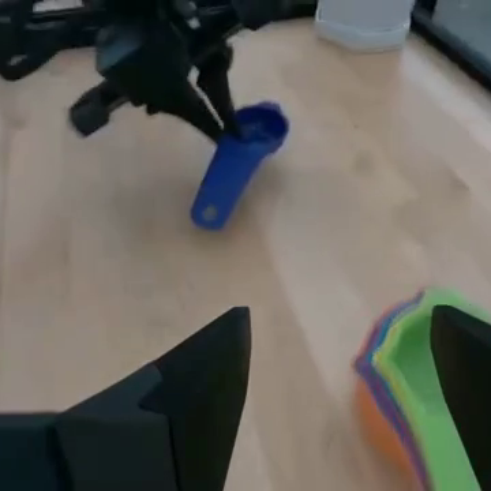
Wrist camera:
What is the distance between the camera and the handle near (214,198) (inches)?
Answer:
Around 13.0 in.
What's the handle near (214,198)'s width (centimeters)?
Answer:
Around 3.4 cm.
